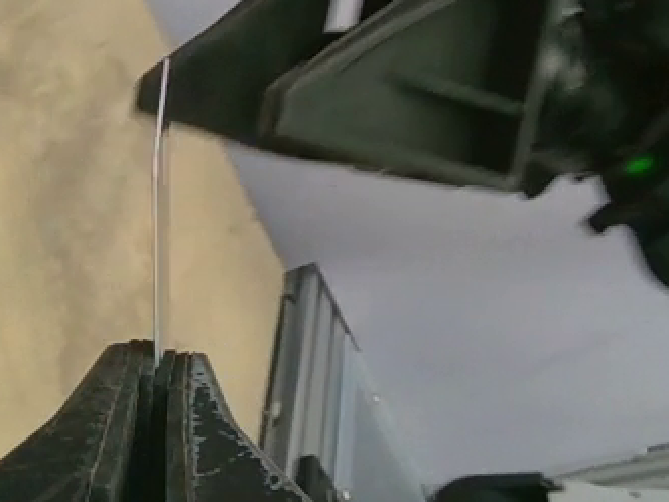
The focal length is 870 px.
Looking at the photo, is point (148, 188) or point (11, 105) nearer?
point (11, 105)

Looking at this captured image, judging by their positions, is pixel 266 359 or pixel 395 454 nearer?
pixel 266 359

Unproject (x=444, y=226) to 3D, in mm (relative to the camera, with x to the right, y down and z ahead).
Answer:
(85, -20, 715)

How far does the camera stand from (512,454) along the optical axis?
0.844 m

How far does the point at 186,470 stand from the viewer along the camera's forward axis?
90 millimetres

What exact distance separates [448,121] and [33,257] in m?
0.197

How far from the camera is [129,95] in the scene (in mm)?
505

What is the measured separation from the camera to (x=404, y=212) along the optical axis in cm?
71.1

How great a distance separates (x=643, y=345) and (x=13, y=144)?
22.49 inches

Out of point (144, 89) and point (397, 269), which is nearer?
point (144, 89)

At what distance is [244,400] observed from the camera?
0.541 meters

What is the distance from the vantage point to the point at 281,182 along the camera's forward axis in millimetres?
702

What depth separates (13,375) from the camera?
1.065ft

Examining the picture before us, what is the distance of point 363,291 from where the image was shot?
2.491ft

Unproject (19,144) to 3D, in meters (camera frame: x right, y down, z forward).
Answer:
(-0.143, -0.048, 0.374)

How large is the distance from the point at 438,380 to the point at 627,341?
0.160 m

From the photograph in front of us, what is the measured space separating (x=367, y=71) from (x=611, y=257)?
52.8 cm
